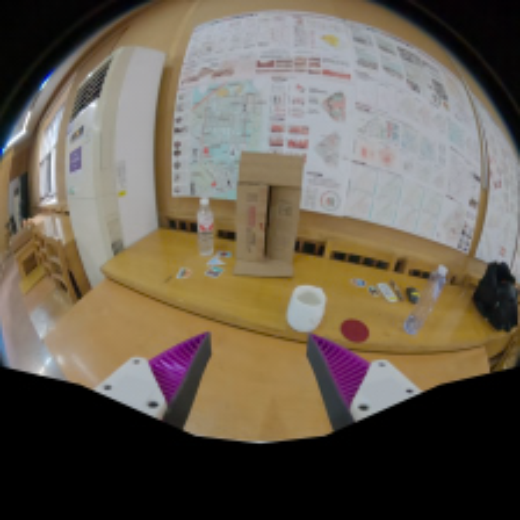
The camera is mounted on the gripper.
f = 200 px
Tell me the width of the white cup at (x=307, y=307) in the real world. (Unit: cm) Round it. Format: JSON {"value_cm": 9}
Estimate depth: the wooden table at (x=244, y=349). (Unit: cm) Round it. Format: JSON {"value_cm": 49}
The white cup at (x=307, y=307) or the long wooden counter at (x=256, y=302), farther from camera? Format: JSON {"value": "long wooden counter"}
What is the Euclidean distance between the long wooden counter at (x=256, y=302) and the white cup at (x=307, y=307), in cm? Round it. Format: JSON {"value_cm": 19}
